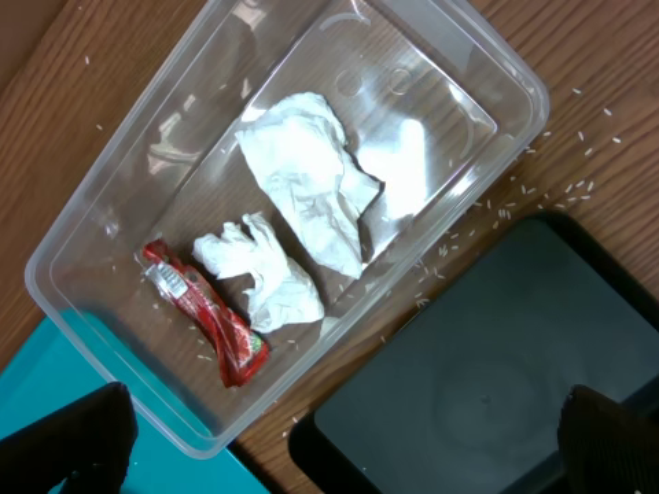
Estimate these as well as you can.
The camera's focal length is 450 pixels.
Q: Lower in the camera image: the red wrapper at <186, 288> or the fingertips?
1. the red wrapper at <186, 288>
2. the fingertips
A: 2
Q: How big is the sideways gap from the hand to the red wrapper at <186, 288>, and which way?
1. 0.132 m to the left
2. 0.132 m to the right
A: 1
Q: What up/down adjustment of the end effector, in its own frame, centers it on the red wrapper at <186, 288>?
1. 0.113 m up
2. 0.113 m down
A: 2
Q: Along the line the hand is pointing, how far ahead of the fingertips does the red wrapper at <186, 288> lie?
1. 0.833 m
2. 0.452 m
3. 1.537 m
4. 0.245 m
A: 4
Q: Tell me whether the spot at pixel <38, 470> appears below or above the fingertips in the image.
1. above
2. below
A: 2
